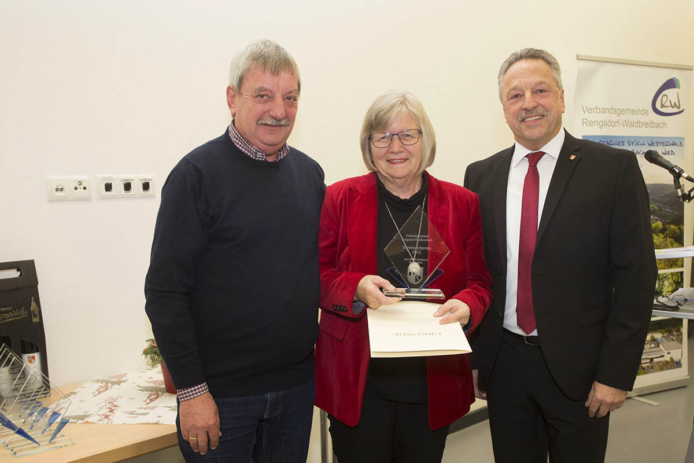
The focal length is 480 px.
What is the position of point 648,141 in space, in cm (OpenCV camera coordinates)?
(283, -84, 448)

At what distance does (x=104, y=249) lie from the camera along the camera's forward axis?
2406mm

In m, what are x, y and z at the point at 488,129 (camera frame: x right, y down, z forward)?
(1.15, -0.82, 3.87)

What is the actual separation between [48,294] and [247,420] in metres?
1.30

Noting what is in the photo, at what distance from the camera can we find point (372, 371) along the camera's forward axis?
1.76 meters

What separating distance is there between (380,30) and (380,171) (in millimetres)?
1873

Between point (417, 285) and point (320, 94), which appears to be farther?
point (320, 94)

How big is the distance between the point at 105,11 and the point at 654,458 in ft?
14.2

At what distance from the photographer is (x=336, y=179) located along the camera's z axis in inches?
125

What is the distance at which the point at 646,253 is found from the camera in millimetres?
1732

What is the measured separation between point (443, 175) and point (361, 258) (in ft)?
7.26

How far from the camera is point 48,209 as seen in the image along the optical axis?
7.38ft

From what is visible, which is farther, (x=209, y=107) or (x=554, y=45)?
(x=554, y=45)

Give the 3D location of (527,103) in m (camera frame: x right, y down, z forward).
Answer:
(0.72, -0.51, 1.90)

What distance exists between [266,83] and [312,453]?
246cm

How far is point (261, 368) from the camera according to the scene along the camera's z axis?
1.67 m

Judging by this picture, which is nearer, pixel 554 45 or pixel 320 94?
pixel 320 94

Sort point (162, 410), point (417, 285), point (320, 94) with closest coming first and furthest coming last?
point (417, 285)
point (162, 410)
point (320, 94)

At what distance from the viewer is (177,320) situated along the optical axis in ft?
4.98

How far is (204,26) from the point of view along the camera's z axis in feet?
8.37

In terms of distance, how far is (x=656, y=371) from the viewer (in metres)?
4.47

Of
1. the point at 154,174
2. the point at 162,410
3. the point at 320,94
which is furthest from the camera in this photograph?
the point at 320,94

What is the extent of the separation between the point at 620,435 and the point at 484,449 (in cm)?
108
